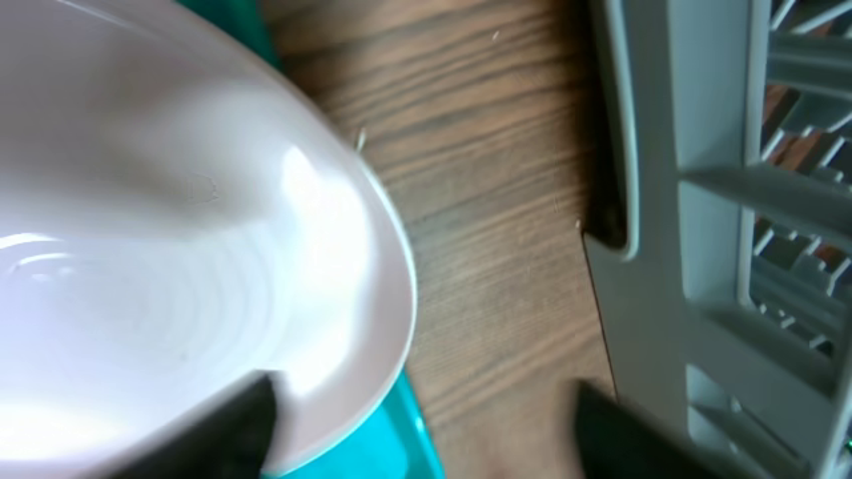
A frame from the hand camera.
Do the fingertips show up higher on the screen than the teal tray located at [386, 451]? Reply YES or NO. YES
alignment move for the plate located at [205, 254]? Left 2.8 inches, then up 0.2 inches
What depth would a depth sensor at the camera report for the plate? 5.6 inches
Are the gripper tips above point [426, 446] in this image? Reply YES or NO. YES
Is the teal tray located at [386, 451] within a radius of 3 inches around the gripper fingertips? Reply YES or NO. NO
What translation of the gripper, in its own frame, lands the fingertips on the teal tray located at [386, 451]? Left 0.8 inches, then down 4.8 inches, then forward 3.2 inches
